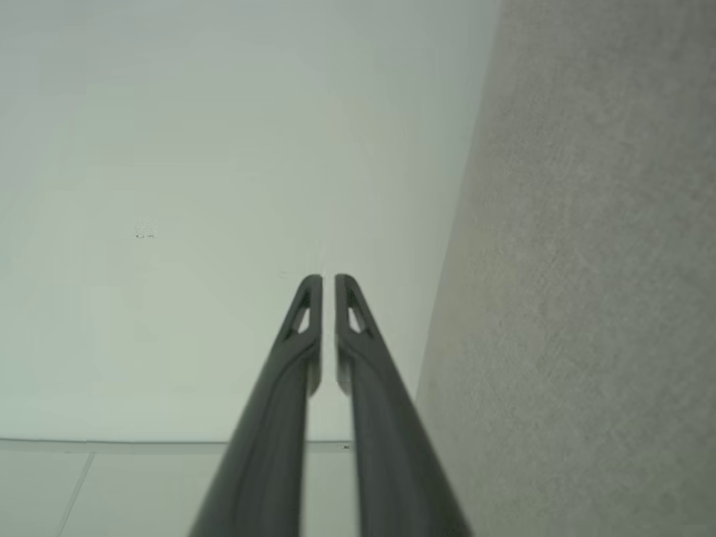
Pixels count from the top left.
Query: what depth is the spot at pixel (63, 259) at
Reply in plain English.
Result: The spot at pixel (63, 259) has a depth from the camera of 25.3 inches.
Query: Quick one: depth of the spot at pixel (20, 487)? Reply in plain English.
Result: The distance from the camera to the spot at pixel (20, 487) is 28.6 inches.
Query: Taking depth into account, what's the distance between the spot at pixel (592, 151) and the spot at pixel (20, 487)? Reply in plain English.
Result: The segment joining the spot at pixel (592, 151) and the spot at pixel (20, 487) has a length of 46.3 inches.
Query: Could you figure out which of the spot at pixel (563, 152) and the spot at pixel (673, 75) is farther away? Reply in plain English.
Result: Of the pair the spot at pixel (563, 152) and the spot at pixel (673, 75), the one farther out is the spot at pixel (563, 152).
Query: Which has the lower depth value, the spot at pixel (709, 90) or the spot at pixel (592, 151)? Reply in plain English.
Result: Of the spot at pixel (709, 90) and the spot at pixel (592, 151), the shallower in depth is the spot at pixel (709, 90).
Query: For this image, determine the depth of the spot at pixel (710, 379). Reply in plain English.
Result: The picture puts the spot at pixel (710, 379) at a depth of 5.4 inches.
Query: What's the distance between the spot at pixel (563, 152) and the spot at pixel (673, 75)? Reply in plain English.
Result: distance from the spot at pixel (563, 152) to the spot at pixel (673, 75) is roughly 2.7 inches
